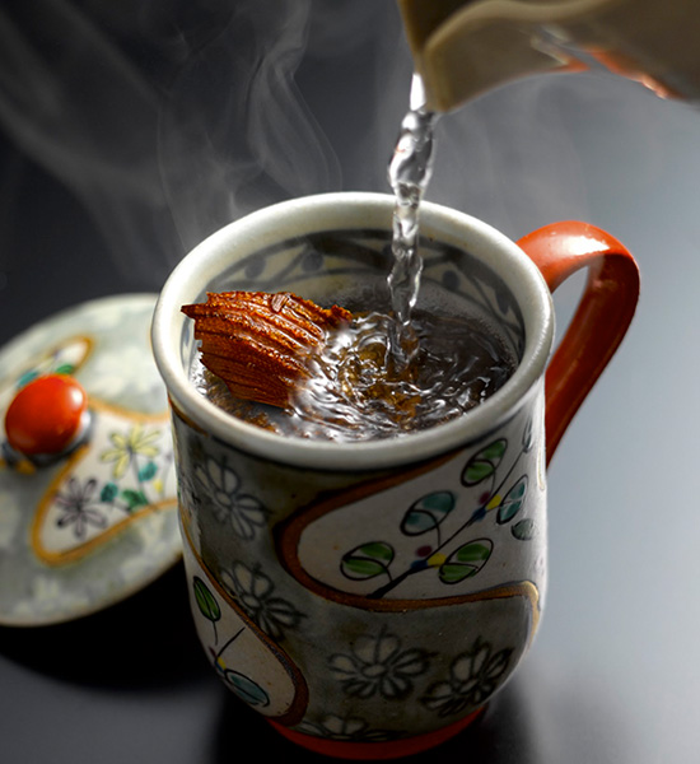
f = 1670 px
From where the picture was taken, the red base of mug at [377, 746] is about 37.5 centimeters away.
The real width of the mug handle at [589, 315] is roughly 2.0 centimeters.
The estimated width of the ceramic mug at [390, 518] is 7.8 centimeters.
